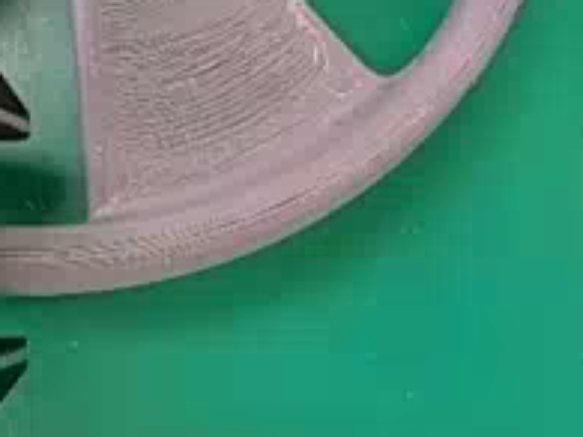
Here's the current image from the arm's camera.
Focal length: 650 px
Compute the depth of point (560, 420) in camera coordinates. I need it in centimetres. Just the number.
23.5
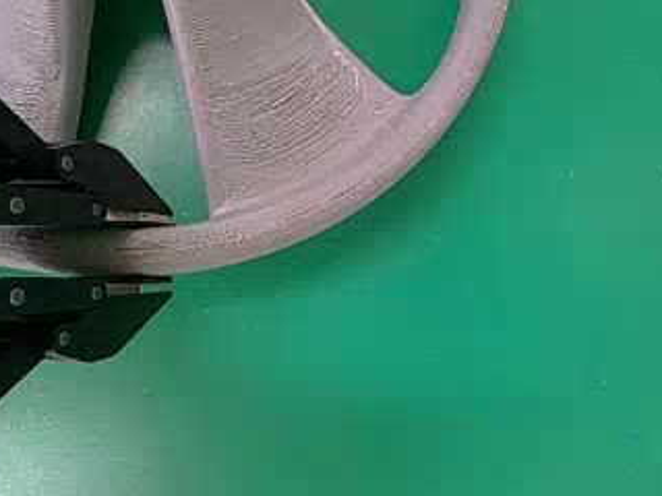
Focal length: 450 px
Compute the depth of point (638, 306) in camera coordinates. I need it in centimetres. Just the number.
24.4
